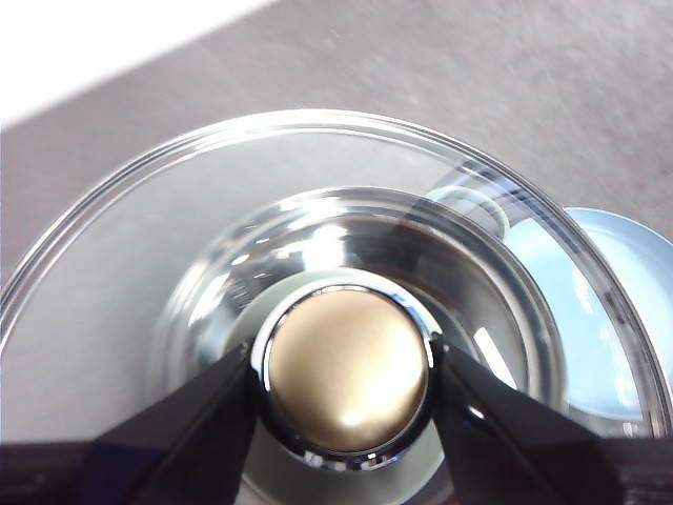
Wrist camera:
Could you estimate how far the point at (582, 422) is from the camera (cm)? I'd say 39.3 cm.
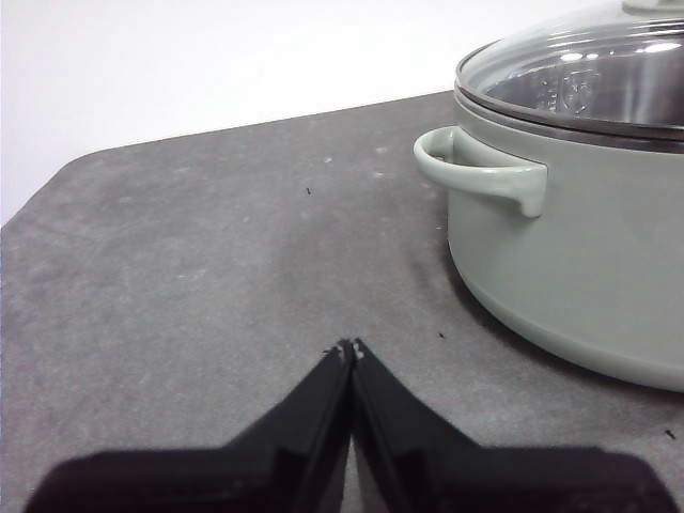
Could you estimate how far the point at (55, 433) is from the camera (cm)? I'd say 28.2 cm.
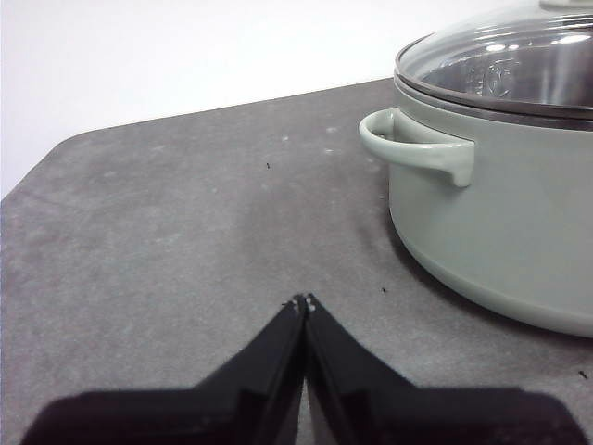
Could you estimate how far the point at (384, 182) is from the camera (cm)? I'd say 43.8 cm.
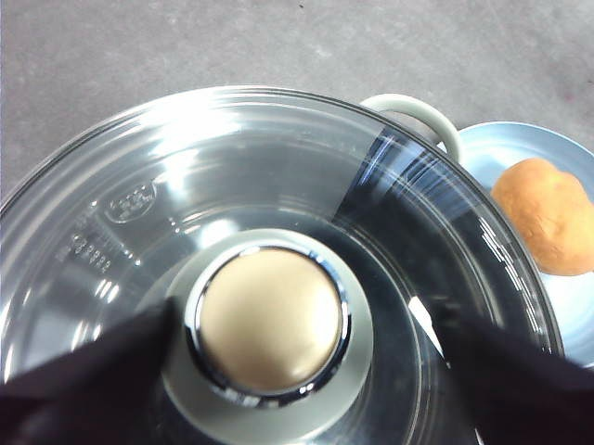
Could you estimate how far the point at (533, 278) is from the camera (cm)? I'd say 18.7 cm.
